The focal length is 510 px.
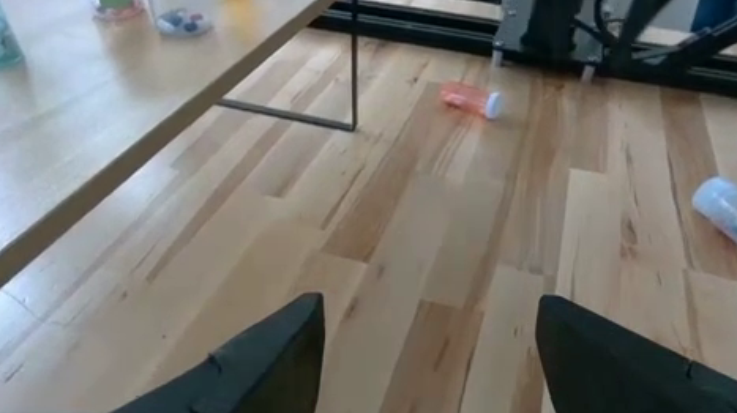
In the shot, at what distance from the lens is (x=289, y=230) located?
15.52 inches

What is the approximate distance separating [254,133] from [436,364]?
295 mm

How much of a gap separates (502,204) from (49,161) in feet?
1.029

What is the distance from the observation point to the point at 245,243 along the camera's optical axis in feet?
1.260

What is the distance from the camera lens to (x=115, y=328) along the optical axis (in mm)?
326

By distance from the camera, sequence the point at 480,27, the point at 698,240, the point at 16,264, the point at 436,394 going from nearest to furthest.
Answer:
the point at 16,264 → the point at 436,394 → the point at 698,240 → the point at 480,27

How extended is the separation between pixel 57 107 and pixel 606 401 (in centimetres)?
26.2

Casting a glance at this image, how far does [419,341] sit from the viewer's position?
31.7 cm

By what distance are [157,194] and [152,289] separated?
105mm

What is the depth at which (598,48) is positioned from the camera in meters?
0.585

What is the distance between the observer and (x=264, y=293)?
0.347 metres

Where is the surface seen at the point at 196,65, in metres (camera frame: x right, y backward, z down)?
(-0.092, -0.282, -0.075)

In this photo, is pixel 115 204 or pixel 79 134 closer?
pixel 79 134

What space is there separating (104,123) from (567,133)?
1.344 ft

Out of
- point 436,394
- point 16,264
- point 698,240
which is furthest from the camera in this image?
point 698,240

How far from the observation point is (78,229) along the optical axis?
39.6 cm

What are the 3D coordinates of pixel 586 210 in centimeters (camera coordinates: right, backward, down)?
(17.9, -41.0, 0.3)

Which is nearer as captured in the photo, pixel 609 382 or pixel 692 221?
pixel 609 382

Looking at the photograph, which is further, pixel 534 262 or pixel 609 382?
pixel 534 262

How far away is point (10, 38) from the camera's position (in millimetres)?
283

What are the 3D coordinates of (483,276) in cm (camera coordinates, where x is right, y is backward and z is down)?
(8.2, -35.7, 5.0)

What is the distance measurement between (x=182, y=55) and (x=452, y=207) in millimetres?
227

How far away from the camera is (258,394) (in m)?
0.065
